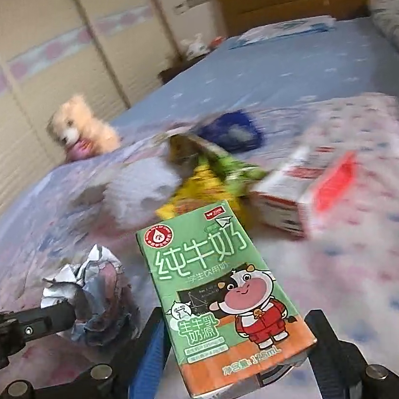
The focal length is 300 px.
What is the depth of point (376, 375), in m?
0.07
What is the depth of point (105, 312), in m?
0.16
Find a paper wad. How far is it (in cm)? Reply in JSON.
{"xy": [100, 296], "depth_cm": 16.3}
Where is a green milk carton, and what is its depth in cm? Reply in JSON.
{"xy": [224, 296], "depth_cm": 10.9}
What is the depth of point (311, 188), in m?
0.20
